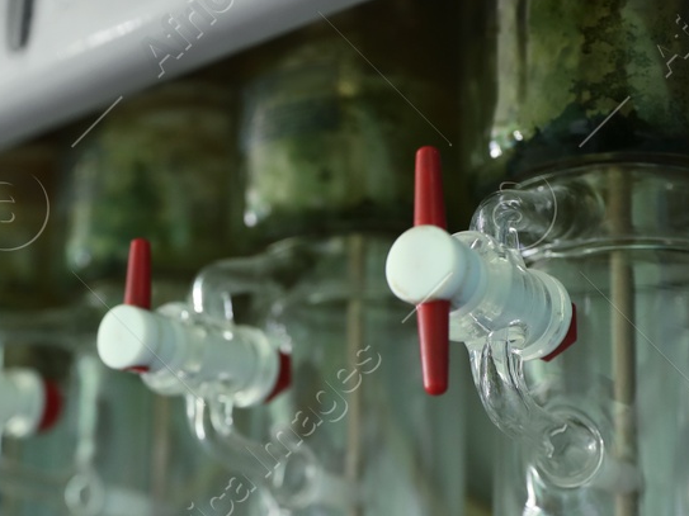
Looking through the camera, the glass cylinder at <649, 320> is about 36.8 centimeters away.
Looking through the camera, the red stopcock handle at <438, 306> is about 31.5 centimeters away.
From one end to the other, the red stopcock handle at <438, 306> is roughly 4.8 centimeters.
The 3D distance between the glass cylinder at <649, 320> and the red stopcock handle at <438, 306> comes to 7.4 centimeters.
